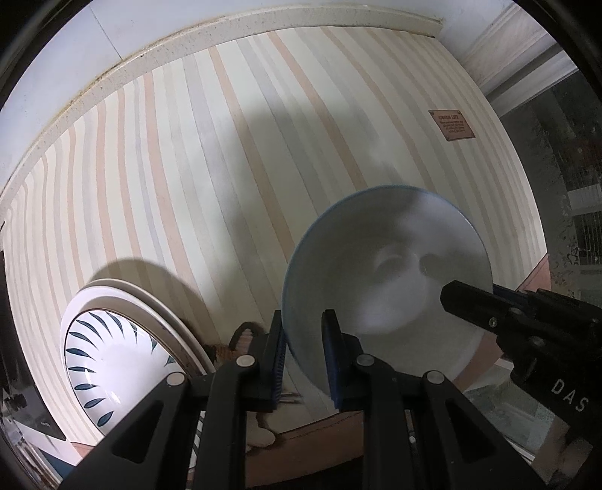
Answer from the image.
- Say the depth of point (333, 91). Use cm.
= 21.2
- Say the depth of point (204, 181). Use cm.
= 19.3
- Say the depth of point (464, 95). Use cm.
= 24.1
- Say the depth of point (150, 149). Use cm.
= 18.7
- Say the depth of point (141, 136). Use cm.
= 18.5
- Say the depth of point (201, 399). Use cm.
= 6.1
